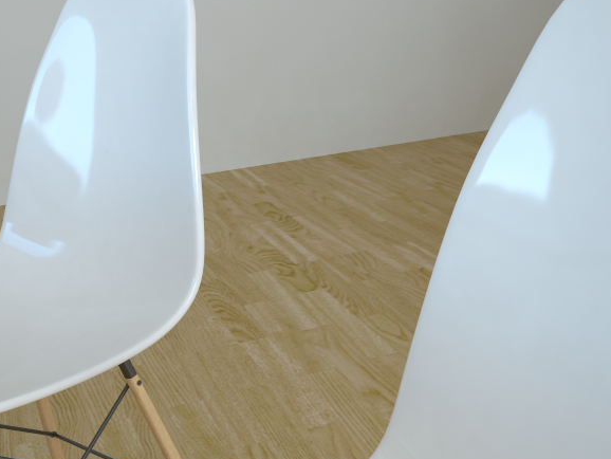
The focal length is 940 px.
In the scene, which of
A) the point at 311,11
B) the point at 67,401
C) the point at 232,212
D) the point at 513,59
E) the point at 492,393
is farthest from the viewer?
the point at 513,59

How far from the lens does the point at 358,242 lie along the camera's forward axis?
9.56ft

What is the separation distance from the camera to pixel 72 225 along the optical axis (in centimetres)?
138

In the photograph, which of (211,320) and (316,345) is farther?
(211,320)

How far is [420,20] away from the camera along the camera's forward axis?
4.07 meters

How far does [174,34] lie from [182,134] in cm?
14

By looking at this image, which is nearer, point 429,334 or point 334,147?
point 429,334

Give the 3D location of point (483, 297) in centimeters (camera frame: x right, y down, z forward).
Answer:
(13, 5, 71)

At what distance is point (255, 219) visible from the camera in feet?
10.6

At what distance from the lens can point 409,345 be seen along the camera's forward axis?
2.19m

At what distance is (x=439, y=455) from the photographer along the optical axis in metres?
0.75

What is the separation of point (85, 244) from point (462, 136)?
10.1ft

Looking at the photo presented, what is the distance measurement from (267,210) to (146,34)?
6.73ft

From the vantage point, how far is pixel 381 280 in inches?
102

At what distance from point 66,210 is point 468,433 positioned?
0.83m

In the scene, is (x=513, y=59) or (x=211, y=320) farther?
(x=513, y=59)

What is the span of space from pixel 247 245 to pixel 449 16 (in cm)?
174

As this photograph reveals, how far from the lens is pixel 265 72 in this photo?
3.88 meters

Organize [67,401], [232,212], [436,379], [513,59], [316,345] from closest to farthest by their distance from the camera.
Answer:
[436,379]
[67,401]
[316,345]
[232,212]
[513,59]

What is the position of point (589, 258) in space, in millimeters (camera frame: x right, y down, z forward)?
(190, 19, 625)

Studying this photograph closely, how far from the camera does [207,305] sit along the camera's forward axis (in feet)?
8.26

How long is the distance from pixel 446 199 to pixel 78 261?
6.91ft

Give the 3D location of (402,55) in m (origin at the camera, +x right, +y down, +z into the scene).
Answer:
(0.43, -0.77, 4.08)
